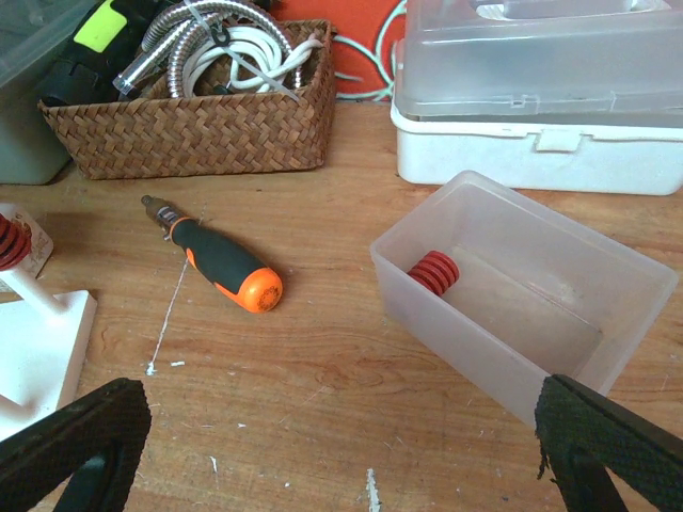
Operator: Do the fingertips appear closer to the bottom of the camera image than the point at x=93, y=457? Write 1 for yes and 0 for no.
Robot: 0.
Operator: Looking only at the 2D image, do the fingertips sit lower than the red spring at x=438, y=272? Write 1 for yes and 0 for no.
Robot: 1.
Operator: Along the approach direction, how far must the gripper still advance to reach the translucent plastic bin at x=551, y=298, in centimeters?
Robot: The gripper's remaining advance to be level with the translucent plastic bin at x=551, y=298 is 18.9 cm.
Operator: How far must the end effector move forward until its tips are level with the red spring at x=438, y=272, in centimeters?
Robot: The axial distance from the jaws to the red spring at x=438, y=272 is 18.7 cm.
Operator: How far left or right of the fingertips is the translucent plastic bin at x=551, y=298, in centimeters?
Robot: Lining my fingers up with the translucent plastic bin at x=551, y=298 takes a sideways move of 15.3 cm to the right.
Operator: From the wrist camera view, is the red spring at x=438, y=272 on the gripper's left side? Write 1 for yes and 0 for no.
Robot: 0
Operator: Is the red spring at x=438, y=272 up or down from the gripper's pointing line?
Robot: To aim directly at the red spring at x=438, y=272, the end effector must shift, in its own frame, down.
